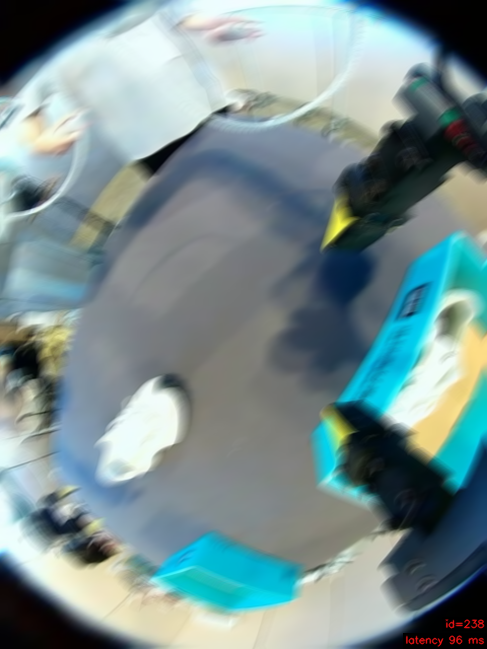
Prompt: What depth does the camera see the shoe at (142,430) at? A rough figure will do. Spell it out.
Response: Three hundred twelve millimetres

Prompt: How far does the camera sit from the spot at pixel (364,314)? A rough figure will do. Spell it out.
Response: Three hundred twenty-one millimetres

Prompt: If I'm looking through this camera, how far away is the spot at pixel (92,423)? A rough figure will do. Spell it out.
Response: Four hundred forty-four millimetres

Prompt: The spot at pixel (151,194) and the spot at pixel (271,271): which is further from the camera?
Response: The spot at pixel (151,194)

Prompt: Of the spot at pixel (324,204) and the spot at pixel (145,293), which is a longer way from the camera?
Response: The spot at pixel (145,293)

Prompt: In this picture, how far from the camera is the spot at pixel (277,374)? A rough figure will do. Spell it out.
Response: Three hundred forty-seven millimetres

